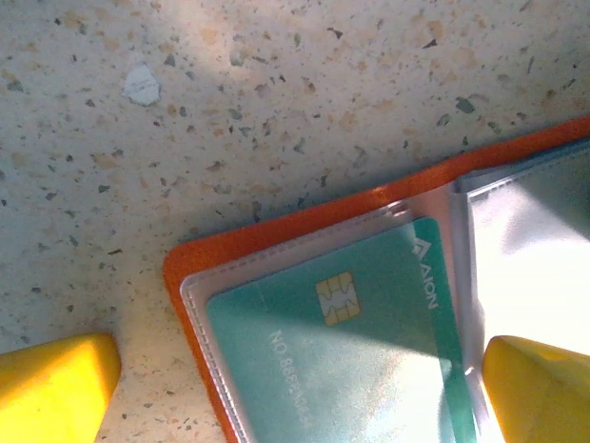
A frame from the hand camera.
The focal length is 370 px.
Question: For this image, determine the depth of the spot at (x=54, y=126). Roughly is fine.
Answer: 8 centimeters

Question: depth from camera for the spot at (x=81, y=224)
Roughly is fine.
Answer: 8 centimeters

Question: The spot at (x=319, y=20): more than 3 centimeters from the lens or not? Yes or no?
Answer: Yes

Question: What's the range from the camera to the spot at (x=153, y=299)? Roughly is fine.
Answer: 9 centimeters

